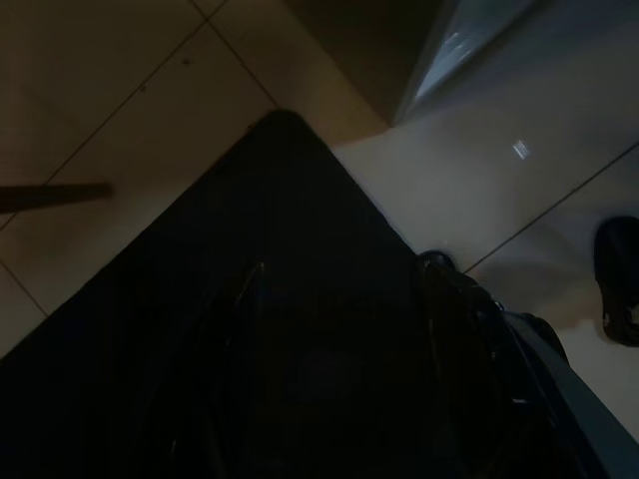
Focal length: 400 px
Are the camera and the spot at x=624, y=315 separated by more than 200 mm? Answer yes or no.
Yes.

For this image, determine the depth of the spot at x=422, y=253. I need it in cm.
Approx. 62.9 cm.

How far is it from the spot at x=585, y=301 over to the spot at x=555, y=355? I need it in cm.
Approx. 65.2 cm.

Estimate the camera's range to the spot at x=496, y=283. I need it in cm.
Approx. 62.5 cm.

